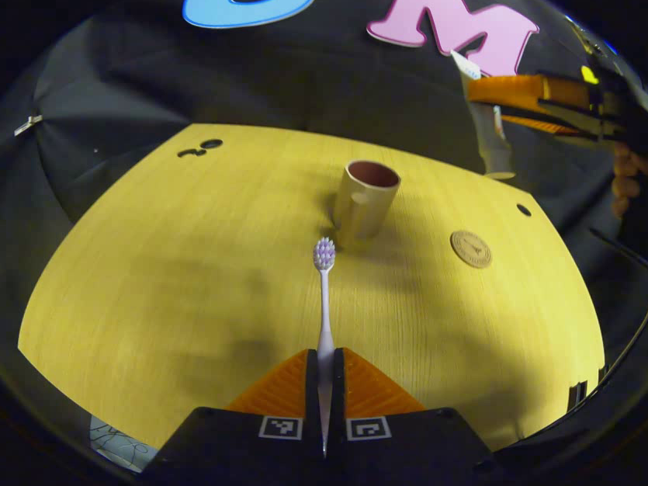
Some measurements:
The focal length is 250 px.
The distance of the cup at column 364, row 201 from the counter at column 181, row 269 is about 235 millimeters.
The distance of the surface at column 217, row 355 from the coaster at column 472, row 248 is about 426 millimeters.
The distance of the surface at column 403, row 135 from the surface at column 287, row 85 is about 308 millimeters.
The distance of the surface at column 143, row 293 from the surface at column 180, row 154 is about 368 millimeters.
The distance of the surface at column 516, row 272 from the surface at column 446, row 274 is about 187 millimeters.
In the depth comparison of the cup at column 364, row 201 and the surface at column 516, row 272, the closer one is the cup at column 364, row 201.
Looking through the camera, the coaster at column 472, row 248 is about 387 millimeters away.
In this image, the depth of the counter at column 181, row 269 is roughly 269 millimeters.
